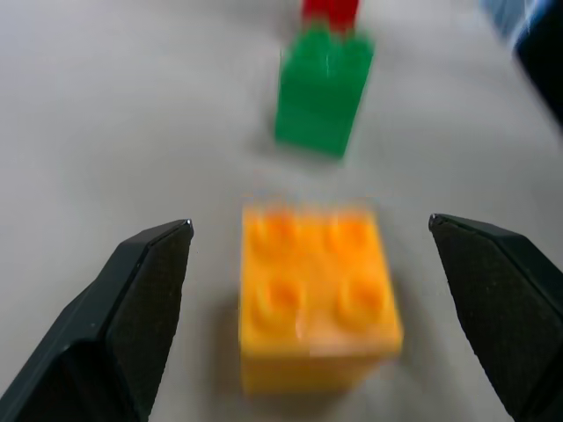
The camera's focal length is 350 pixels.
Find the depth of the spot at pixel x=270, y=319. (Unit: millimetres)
74 millimetres.
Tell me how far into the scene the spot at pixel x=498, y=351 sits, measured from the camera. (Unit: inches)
2.8 inches.
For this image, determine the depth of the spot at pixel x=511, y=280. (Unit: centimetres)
6.7 centimetres.
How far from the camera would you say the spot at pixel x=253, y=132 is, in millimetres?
153 millimetres.
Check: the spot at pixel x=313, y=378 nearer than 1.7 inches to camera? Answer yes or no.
No.
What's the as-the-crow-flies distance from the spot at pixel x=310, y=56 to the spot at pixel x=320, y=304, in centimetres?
9.0 centimetres.
